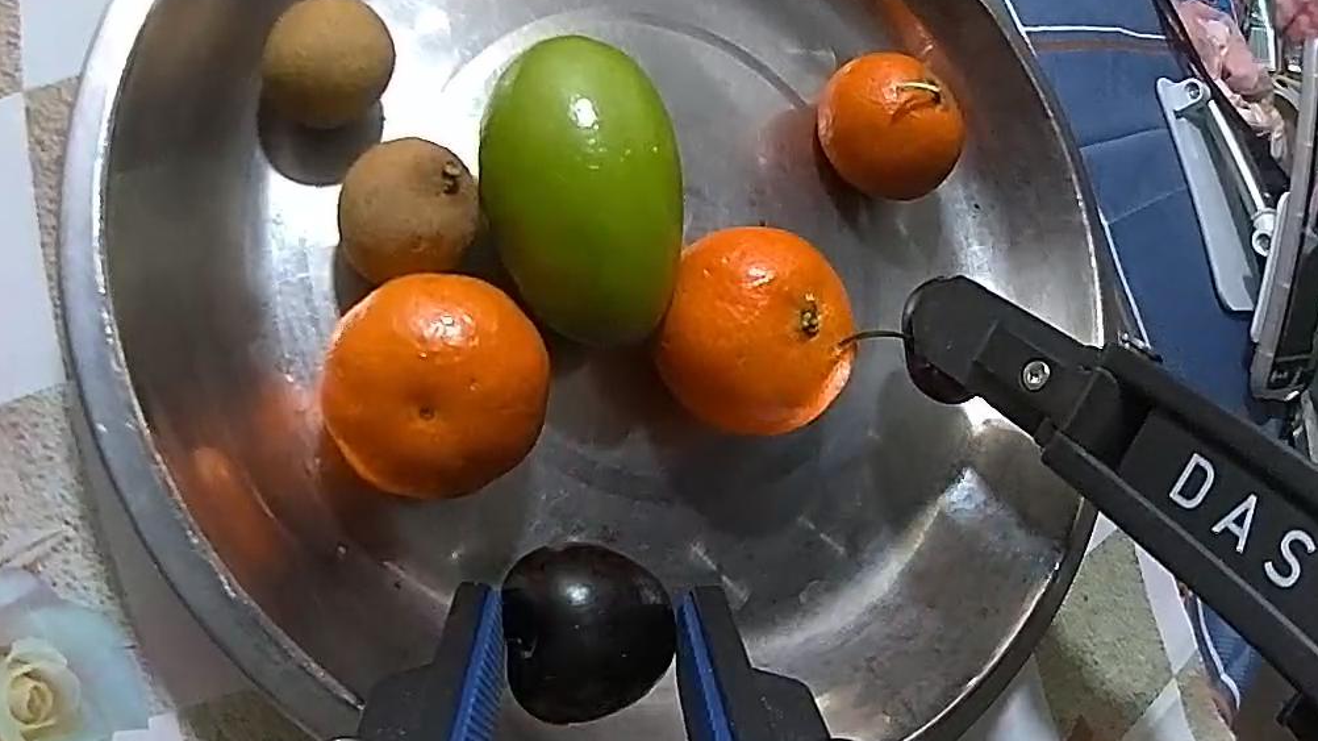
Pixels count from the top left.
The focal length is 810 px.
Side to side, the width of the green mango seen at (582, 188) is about 4 centimeters.
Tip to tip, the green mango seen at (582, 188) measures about 6 centimeters.
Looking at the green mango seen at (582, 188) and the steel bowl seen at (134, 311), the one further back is the green mango.
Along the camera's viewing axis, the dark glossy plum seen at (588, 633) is 11 centimeters out.
